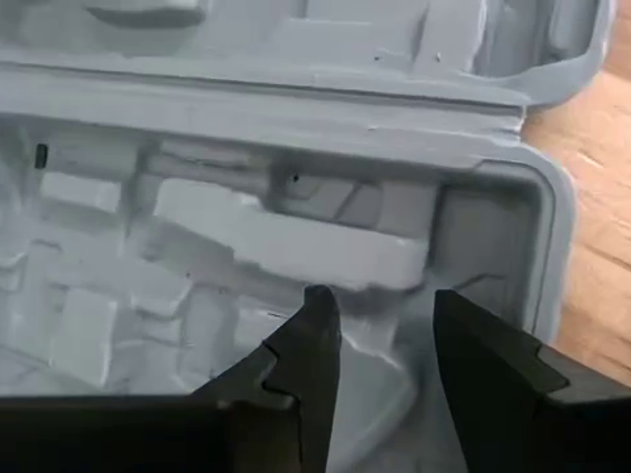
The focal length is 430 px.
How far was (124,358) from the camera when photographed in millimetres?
148

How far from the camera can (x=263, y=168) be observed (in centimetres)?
12.9

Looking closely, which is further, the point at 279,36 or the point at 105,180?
the point at 105,180

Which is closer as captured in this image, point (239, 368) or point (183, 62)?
point (239, 368)

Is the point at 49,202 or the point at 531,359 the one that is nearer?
the point at 531,359

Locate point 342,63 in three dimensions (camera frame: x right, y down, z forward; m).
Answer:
(0.008, -0.049, 0.120)

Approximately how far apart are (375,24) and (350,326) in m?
0.086

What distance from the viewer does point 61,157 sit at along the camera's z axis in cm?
16.3

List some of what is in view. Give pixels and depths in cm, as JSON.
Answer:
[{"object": "recessed tray", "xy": [196, 263], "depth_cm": 14.1}]

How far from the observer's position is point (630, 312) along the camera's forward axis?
0.332 ft

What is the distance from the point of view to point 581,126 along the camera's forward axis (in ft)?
0.356

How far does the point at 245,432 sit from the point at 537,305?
0.085 m

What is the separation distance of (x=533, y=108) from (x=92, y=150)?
143 mm

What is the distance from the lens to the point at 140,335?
0.147 metres

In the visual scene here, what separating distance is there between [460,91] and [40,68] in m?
0.149

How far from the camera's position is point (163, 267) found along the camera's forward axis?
14.6 cm

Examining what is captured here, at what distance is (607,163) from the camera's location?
0.346 ft

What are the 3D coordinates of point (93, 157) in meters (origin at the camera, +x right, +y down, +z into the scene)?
(-0.077, -0.028, 0.156)
